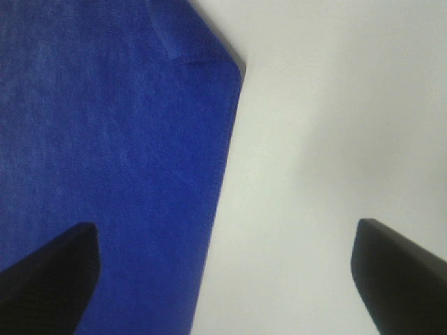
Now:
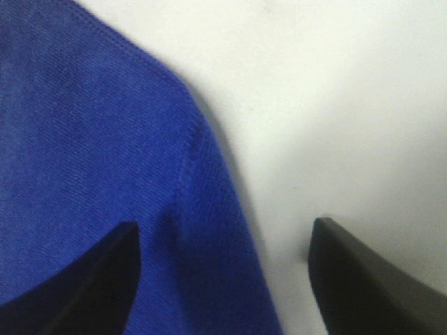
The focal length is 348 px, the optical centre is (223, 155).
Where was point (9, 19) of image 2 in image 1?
out of view
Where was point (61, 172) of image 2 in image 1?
[99, 15]
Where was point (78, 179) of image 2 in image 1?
[107, 14]
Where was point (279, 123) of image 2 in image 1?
out of view
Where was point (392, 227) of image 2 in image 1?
out of view
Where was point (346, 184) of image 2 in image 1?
out of view
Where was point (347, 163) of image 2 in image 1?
out of view
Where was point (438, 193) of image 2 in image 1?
out of view
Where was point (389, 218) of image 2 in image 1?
out of view
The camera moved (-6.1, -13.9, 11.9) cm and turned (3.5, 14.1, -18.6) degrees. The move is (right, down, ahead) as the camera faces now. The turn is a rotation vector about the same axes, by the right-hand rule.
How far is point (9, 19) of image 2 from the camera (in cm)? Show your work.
Match in image 1: out of view, so can't triangulate
Estimated depth ~ 14.4 cm
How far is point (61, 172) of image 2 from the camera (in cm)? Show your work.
Match in image 1: (99, 15)
Lens distortion: small
Corrected for the turn = (99, 15) rotated by (-3.5, -14.1, 18.6) degrees = (53, -24)
Parallax in y = -24 - 172 = -196 px
Pixels from centre = -24 - 155 = -179 px
Depth = (focal length * move down - pixels from centre * move ahead) / parallax = (348 * (-13.9) - (-179) * 11.9) / (-196) = (-4837.2 - (-2130.1)) / (-196) = -2707.1 / (-196) = 13.8 cm
